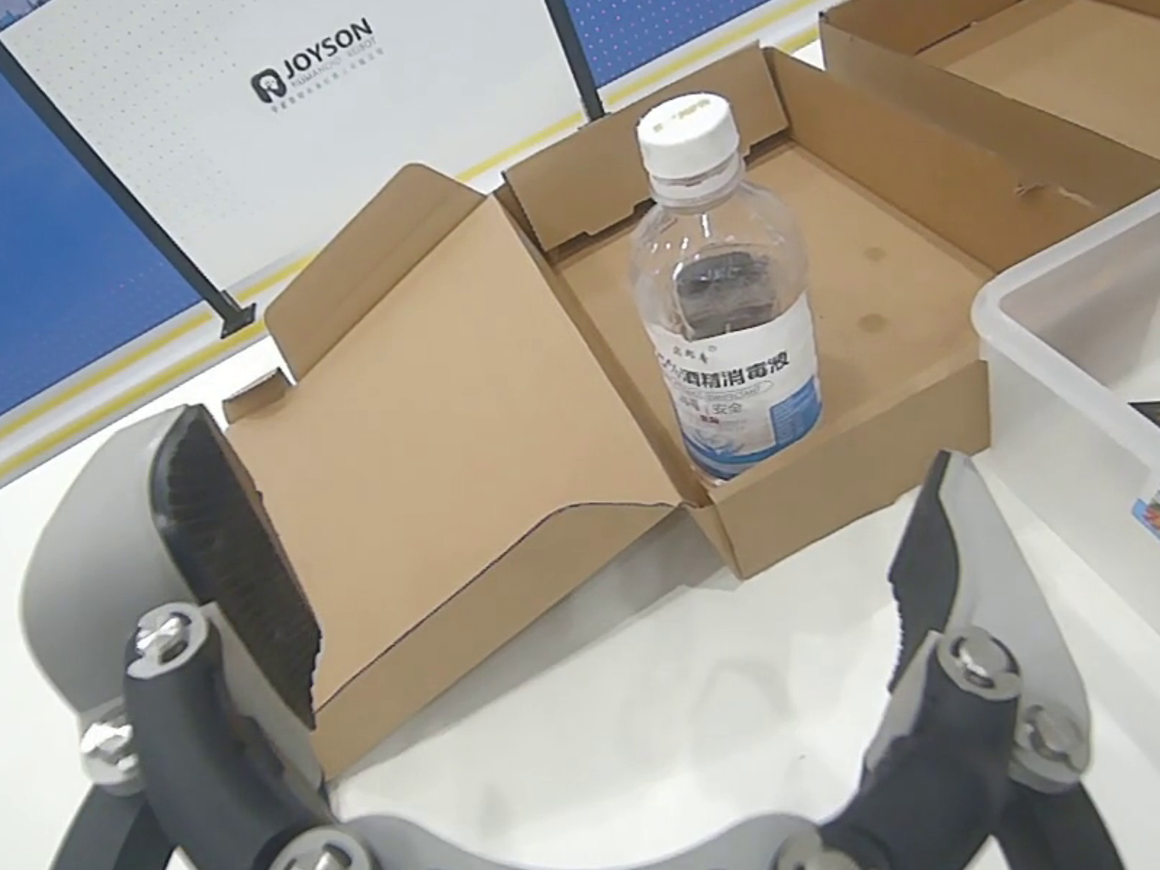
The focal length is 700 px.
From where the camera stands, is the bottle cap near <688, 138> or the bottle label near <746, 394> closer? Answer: the bottle cap
